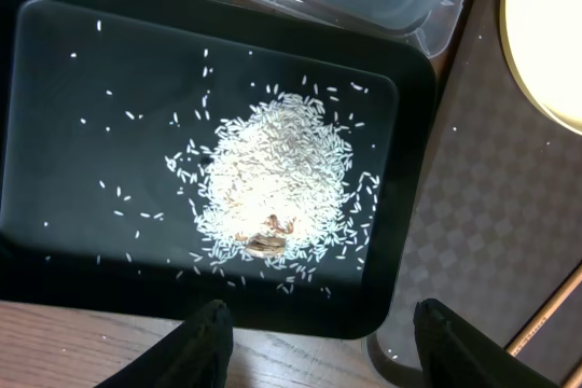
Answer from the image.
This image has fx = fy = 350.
Operator: In camera terms, does the TCP go up or down to point at the black tray at pixel x=38, y=129? Answer in a sentence.
Robot: To point right at the black tray at pixel x=38, y=129, the image-frame shift for the gripper is up.
Operator: Which direction and how far sideways to align the fingertips with the black tray at pixel x=38, y=129 (meters)? Roughly is fine. Answer in a sentence.
Robot: The lateral offset of the black tray at pixel x=38, y=129 from the gripper fingertips is 0.18 m left.
Operator: How far in the gripper's pointing direction does the black tray at pixel x=38, y=129 lie beyond the fingertips (meters)? Roughly is fine. Answer in a sentence.
Robot: Depth-wise, along the approach, the black tray at pixel x=38, y=129 lies in front of the fingers by 0.14 m.
